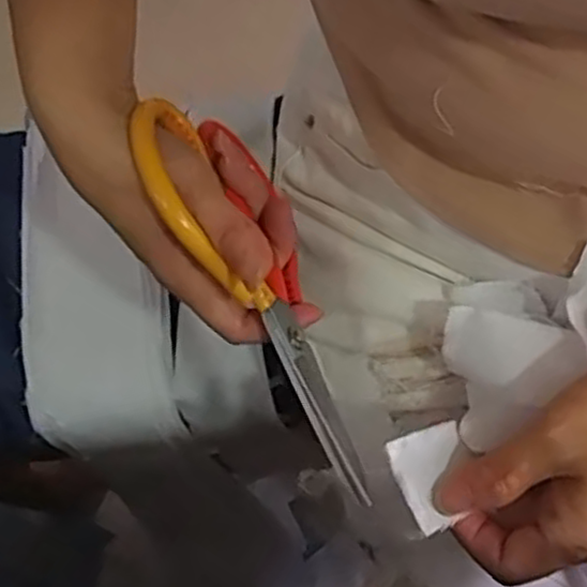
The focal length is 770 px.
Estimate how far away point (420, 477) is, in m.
0.322
